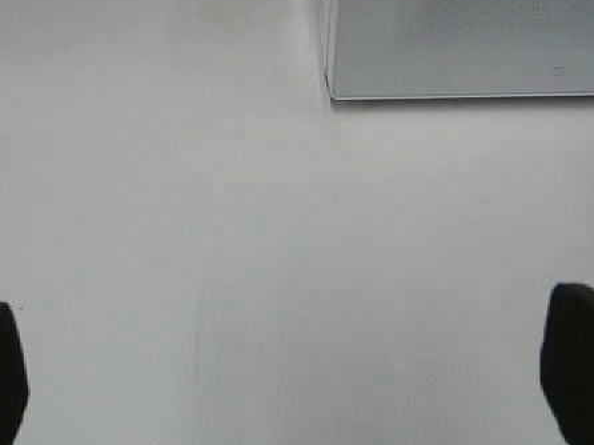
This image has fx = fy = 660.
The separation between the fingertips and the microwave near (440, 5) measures 40.3 cm.
